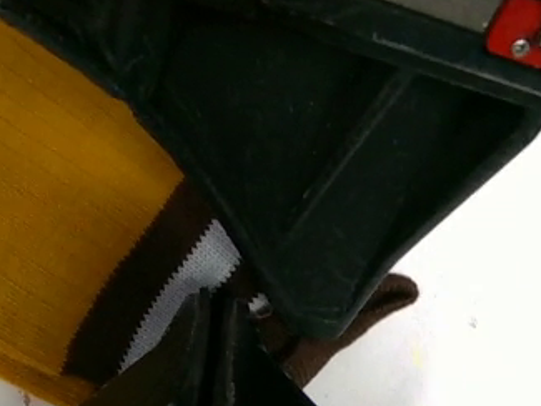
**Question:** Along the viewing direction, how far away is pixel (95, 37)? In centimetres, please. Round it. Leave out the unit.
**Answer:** 9

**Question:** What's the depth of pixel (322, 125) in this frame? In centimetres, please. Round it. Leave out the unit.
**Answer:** 11

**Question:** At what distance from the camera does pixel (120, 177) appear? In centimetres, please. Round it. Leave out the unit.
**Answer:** 15

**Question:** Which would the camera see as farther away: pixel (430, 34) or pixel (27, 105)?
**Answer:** pixel (27, 105)

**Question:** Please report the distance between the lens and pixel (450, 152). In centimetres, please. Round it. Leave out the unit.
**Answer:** 11

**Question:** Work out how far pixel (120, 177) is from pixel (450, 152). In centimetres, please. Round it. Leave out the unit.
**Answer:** 8

